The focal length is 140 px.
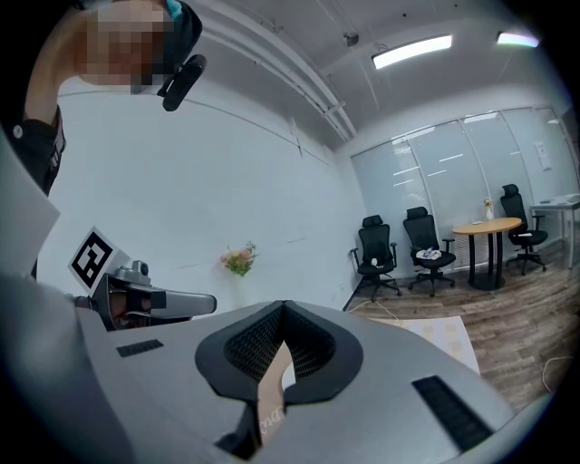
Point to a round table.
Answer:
(487, 226)

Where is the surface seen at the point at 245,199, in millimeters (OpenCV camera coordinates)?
(-279, -216, 861)

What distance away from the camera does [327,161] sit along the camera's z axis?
210.3 cm

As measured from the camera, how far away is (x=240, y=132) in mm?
923

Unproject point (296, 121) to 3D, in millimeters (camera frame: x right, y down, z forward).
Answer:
(127, -1619, 1685)

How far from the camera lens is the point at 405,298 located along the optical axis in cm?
135.1

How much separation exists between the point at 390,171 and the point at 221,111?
249.4 centimetres

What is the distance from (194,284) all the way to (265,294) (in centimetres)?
42.7

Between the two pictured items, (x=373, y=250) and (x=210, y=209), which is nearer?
(x=210, y=209)

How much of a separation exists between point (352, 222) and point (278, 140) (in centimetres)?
184.2

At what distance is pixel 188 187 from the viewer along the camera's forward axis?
616mm

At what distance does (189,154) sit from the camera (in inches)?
24.84

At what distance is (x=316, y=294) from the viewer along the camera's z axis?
120.5 centimetres

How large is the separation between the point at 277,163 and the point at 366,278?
2333 millimetres

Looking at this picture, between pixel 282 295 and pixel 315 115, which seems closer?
pixel 282 295

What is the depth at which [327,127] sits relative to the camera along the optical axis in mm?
2404

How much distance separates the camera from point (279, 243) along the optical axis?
100.4cm

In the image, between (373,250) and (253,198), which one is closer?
(253,198)
